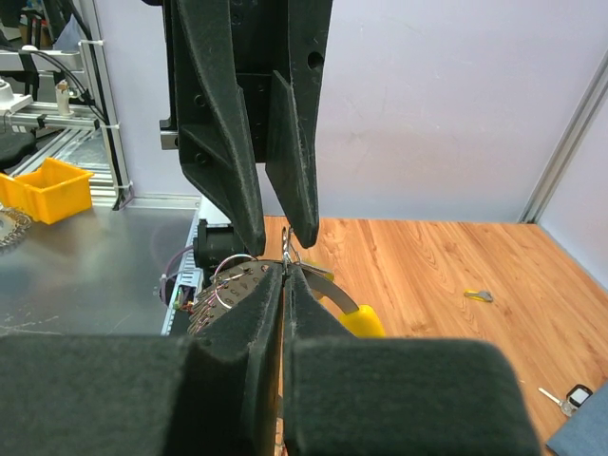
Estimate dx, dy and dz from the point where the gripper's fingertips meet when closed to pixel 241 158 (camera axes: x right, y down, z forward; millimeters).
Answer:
(-18, -47, 0)

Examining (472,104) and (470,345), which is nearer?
(470,345)

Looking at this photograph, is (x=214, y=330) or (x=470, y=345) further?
(x=214, y=330)

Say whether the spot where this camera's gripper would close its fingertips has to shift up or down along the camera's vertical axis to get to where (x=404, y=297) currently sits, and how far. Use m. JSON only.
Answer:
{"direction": "down", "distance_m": 0.112}

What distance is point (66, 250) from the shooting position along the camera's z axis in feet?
2.265

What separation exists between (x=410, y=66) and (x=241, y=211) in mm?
716

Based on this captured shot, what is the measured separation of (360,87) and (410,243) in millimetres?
349

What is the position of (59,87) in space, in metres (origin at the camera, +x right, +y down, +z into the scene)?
(-0.754, -0.430, 1.139)

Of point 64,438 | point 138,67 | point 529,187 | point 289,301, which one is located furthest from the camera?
point 529,187

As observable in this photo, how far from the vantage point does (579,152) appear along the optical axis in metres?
0.839

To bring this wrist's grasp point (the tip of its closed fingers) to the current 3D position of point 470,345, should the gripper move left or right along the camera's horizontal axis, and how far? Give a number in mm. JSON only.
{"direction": "right", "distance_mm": 22}

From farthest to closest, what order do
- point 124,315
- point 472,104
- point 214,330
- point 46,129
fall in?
point 46,129 > point 472,104 > point 124,315 > point 214,330

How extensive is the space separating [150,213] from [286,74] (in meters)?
0.728

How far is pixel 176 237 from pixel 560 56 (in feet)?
2.866

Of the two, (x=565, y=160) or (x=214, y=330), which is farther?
(x=565, y=160)

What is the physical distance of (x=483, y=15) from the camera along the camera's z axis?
70.2 cm

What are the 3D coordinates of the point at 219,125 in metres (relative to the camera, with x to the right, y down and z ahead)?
(-0.033, -0.041, 0.151)

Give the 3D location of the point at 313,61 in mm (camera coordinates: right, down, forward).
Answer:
(5, -75, 167)

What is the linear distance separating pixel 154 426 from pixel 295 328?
5.6cm

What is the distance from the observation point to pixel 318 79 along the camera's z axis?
0.165 metres

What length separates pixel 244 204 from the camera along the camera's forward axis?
0.488ft

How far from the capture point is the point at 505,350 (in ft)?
1.955

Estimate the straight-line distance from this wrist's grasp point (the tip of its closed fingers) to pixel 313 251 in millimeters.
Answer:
616

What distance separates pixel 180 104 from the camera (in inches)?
6.84

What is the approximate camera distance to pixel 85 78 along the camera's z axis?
70.4 centimetres

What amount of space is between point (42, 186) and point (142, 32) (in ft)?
1.394

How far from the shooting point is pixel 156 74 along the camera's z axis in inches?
28.20
